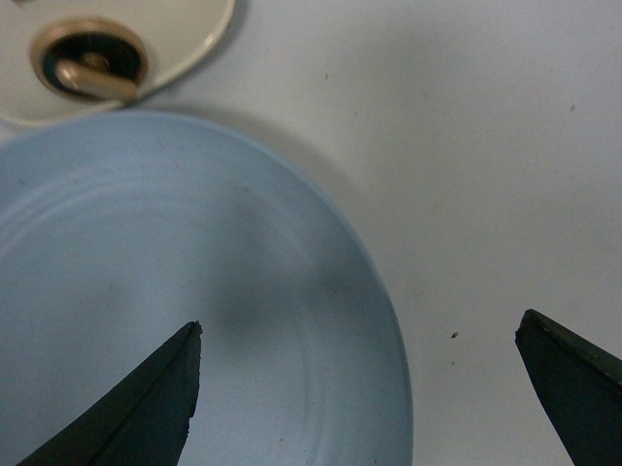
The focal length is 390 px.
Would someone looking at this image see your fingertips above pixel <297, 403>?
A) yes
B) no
A
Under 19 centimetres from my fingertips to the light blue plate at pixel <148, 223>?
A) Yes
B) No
A
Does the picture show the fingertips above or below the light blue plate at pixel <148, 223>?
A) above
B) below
B
